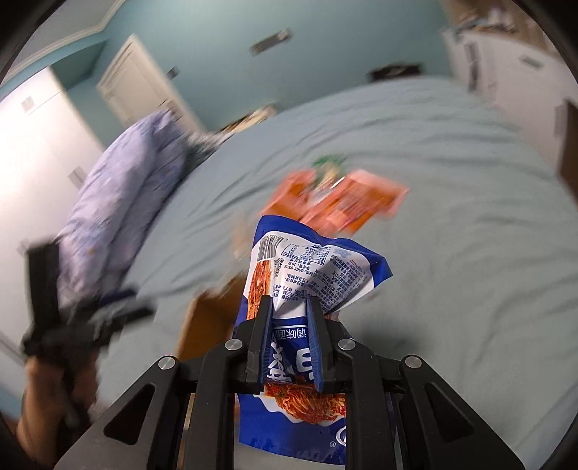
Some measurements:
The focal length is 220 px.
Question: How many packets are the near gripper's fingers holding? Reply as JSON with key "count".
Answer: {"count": 1}

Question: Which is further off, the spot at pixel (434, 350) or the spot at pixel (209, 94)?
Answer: The spot at pixel (209, 94) is the farther one.

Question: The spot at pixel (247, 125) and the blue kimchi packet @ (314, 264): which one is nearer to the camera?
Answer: The blue kimchi packet @ (314, 264).

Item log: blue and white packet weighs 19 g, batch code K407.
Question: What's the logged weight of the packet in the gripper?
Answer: The packet's logged weight is 19 g.

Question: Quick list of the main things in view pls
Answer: gripper fingers, blue and white packet, cardboard box, orange packets, grey-green sheet, floral bedding, another black gripper, a hand

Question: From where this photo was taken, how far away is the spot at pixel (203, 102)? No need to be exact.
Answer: Approximately 173 centimetres.

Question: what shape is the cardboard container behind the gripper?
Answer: boxy, rectangular

